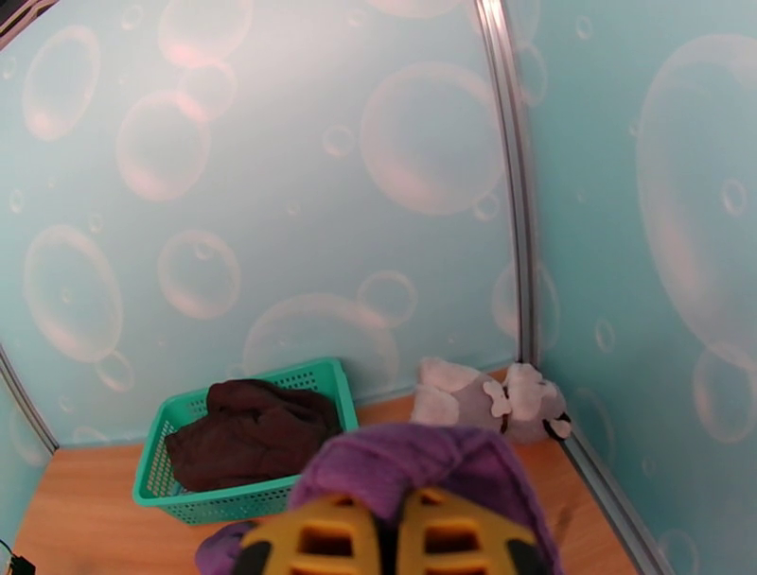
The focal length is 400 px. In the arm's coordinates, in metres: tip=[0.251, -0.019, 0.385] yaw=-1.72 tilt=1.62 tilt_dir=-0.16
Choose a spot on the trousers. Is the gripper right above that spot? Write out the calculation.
Trousers: pixel (415, 463)
Where the gripper would land: (397, 495)
Offset right in the picture ≈ 0.006 m
Offset up in the picture ≈ 0.001 m
Picture right, in the arm's axes = (cos(yaw), sin(yaw)) = (cos(-1.72), sin(-1.72)) = (-0.149, -0.989)
Picture up, in the arm's axes = (-sin(yaw), cos(yaw)) = (0.989, -0.149)
Move = offset right * picture right + offset up * picture up = 0.006 * (-0.149, -0.989) + 0.001 * (0.989, -0.149) = (0.000, -0.006) m
Goal = tip + move = (0.251, -0.019) + (0.000, -0.006) = (0.251, -0.025) m
Length of the move = sqrt(0.000^2 + (-0.006)^2) = 0.006 m
Lined up (within 0.02 m)? 0.006 < 0.02, so yes
